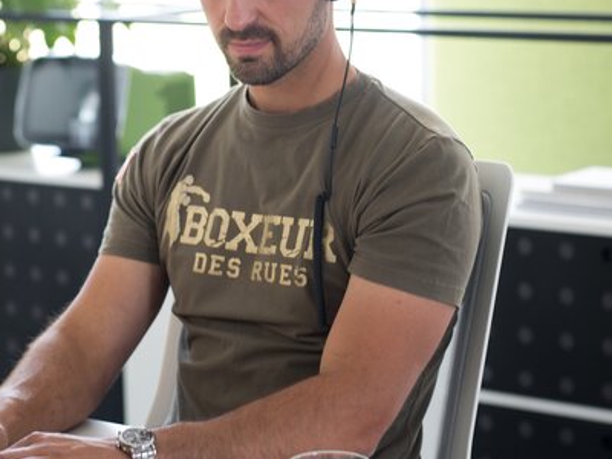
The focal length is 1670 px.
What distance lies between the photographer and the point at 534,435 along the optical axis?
2.80 m

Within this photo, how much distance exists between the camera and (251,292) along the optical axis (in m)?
1.78

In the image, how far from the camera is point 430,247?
1.66 m

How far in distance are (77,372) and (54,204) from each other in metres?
1.46

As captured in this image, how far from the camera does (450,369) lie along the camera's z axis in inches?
69.3

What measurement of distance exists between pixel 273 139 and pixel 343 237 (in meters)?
0.15

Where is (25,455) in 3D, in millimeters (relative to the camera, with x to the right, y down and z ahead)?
(-241, 193, 1442)

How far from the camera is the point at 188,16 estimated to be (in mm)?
3336

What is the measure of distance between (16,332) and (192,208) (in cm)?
159

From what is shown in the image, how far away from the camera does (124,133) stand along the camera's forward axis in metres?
3.26

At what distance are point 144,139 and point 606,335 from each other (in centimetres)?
103

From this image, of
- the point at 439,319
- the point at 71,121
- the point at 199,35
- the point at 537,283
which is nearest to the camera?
the point at 439,319

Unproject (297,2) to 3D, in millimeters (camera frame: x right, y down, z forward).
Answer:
(-9, -243, 1776)

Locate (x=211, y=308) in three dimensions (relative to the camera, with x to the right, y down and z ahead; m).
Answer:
(-0.10, 0.08, 1.80)

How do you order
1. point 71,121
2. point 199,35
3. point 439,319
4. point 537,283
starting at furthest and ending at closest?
point 199,35 > point 71,121 > point 537,283 > point 439,319

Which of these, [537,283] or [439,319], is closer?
[439,319]

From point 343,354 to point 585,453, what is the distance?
3.99ft

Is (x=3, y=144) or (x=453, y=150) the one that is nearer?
(x=453, y=150)

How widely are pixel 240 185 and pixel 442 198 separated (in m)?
0.25

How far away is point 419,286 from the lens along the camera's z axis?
165 cm

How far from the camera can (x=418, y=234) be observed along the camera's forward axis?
5.48ft

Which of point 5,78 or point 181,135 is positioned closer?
point 181,135

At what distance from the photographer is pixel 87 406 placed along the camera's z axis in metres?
1.83
